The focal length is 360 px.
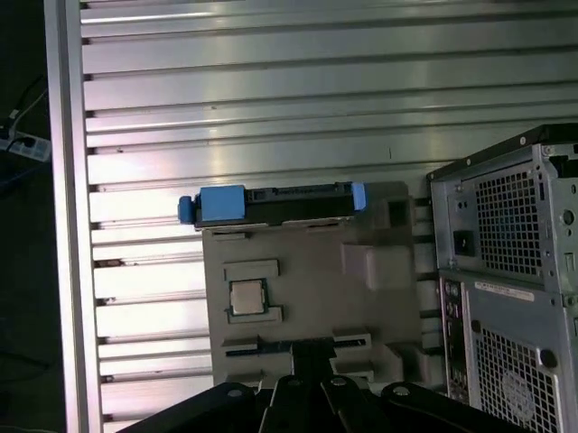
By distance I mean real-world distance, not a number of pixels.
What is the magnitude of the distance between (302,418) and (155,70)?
1.275 ft

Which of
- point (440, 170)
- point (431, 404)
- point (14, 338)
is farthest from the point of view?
point (14, 338)

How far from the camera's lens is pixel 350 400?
0.343 feet

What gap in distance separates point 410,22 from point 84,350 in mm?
495

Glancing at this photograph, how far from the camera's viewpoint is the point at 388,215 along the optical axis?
0.337m

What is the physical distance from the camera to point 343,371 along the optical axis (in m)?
0.357

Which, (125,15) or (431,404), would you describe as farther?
(125,15)

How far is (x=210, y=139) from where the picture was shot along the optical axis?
38.1cm

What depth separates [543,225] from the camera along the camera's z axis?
0.719 feet

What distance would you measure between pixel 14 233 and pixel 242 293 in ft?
3.950

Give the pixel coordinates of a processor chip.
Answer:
[247, 295]

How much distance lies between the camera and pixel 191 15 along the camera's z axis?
1.263 ft

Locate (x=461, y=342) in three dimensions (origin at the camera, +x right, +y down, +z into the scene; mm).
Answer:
(162, 113, 332)

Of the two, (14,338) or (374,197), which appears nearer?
(374,197)

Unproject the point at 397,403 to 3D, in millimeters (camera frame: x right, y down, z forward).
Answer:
(34, 57, 110)

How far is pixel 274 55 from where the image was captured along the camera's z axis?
385mm

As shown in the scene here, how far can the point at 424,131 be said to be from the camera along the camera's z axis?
386 millimetres

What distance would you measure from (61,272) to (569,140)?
0.446 m
